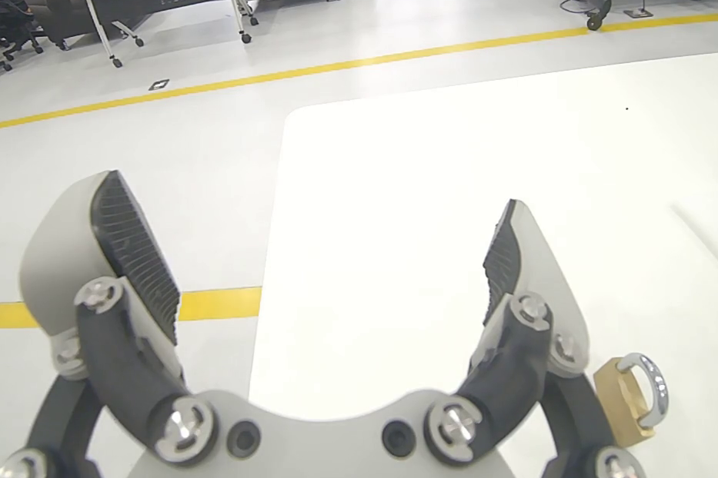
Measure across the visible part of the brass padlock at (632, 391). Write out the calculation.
Physical size ≈ 4.4 cm
Edges: (619, 358), (650, 436)
Size in pixels = √((650 - 619)² + (436 - 358)²) = 84 px
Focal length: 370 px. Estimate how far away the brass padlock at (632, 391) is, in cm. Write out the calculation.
Depth = focal length × physical size / size in pixels = 370 × 4.4 / 84 = 19.4 cm
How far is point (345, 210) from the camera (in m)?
0.379
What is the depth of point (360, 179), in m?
0.407
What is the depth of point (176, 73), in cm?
249.6
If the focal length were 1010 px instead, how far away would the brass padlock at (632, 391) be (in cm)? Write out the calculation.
Depth = focal length × physical size / size in pixels = 1010 × 4.4 / 84 = 52.9 cm
